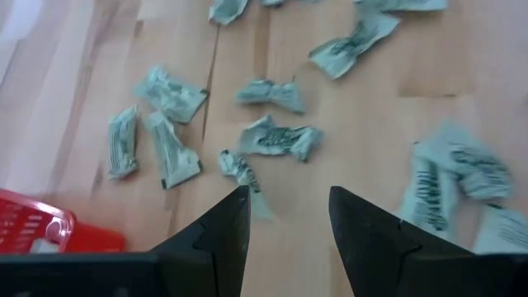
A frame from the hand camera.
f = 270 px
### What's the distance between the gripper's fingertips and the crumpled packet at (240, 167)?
6.7 cm.

